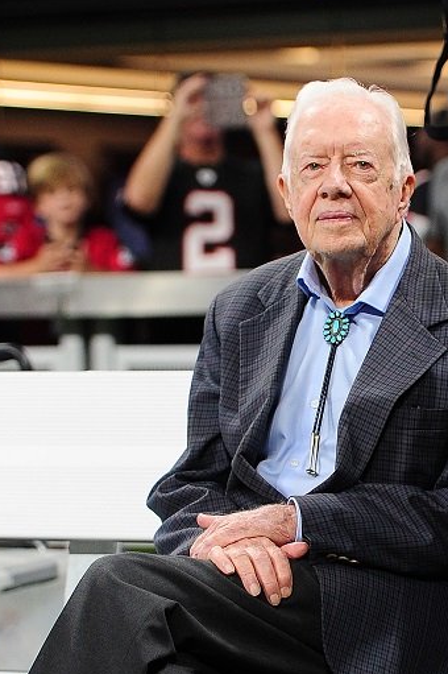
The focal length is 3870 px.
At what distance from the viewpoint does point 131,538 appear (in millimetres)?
6536

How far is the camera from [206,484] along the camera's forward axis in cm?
608

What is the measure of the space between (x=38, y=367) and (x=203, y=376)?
573 centimetres

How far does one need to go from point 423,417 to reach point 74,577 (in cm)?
101

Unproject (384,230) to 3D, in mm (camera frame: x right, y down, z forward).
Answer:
(247, -164, 5974)

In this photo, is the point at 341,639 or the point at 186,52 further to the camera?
the point at 186,52

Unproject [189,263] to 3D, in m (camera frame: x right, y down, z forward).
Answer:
(-0.13, -0.28, 14.58)

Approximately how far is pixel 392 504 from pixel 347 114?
68 centimetres

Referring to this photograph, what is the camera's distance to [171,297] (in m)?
11.7

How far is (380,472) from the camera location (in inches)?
227

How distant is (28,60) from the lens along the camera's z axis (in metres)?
21.8

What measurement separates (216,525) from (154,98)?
15.9m

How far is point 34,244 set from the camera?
15.2 m

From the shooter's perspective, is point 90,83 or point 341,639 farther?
point 90,83

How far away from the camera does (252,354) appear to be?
20.1 ft

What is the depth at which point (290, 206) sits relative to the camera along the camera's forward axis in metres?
6.07

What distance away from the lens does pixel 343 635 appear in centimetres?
553

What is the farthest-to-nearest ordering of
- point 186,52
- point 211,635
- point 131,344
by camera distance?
point 186,52
point 131,344
point 211,635

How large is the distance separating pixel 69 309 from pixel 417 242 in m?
5.87

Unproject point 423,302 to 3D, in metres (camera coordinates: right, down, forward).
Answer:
(0.30, -0.05, 5.89)

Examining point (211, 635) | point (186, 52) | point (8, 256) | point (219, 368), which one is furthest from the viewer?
point (186, 52)

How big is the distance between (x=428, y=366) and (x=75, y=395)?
3.44 ft

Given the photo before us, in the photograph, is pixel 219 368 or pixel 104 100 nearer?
pixel 219 368
